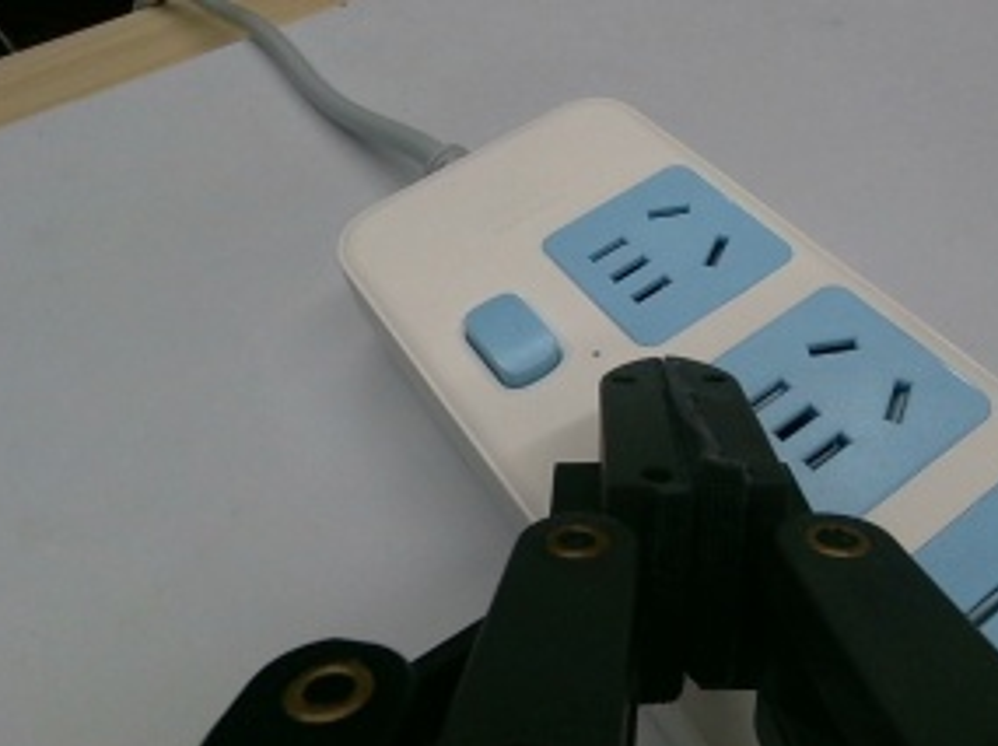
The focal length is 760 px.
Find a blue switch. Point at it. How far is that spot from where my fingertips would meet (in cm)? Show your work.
Where the fingertips would meet: at (677, 434), depth ≈ 11.2 cm
Blue switch: at (513, 341), depth ≈ 12.6 cm
Ahead = object depth − fingertip depth = 12.6 − 11.2 = 1.4 cm
Right of the fingertips ≈ -2.6 cm
Down from the fingertips ≈ -1.5 cm
Distance = √(ahead² + right² + down²) = √(1.4² + (-2.6)² + (-1.5)²) = 3.3 cm
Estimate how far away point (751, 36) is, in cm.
21.7
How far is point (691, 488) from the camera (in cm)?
7.7
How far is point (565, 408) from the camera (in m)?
0.120
